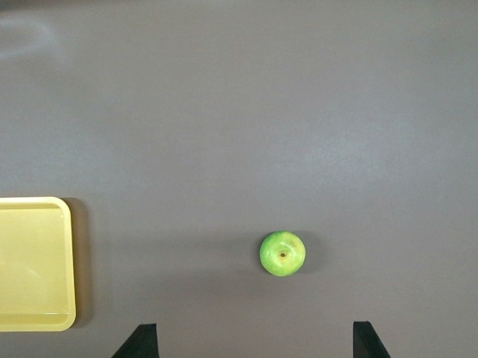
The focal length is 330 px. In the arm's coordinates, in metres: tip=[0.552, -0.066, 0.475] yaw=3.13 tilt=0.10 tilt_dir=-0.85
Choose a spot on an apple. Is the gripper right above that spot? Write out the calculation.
Apple: at (283, 254)
Where the gripper would land: (286, 231)
Gap right in the image ≈ -0.006 m
Gap up in the image ≈ -0.037 m
Image right, in the arm's axes = (cos(yaw), sin(yaw)) = (cos(3.13), sin(3.13)) = (-1.000, 0.012)
Image up, in the arm's axes = (-sin(yaw), cos(yaw)) = (-0.012, -1.000)
Move = gap right * image right + gap up * image up = -0.006 * (-1.000, 0.012) + (-0.037) * (-0.012, -1.000) = (0.006, 0.037) m
Target = tip + move = (0.552, -0.066) + (0.006, 0.037) = (0.558, -0.029) m
Length of the move = sqrt(0.006^2 + 0.037^2) = 0.037 m
Lined up (within 0.02 m)? 0.037 >= 0.02, so no
